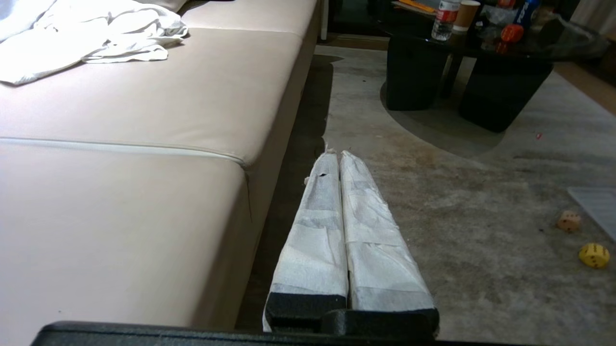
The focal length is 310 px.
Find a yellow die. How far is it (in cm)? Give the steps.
Location: (593, 253)
Endpoints: (589, 265), (600, 244)
Span in pixels = sqrt((600 - 589)**2 + (265 - 244)**2) = 24 px
Real span ~ 6.9 cm
Distance from the camera = focal length * real span / span in pixels = 310 * 6.9 / 24 = 89.1 cm
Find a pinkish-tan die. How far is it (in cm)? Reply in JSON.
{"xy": [568, 222], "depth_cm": 99.2}
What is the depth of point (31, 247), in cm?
36.8
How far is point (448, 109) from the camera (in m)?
1.62
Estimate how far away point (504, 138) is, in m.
1.43
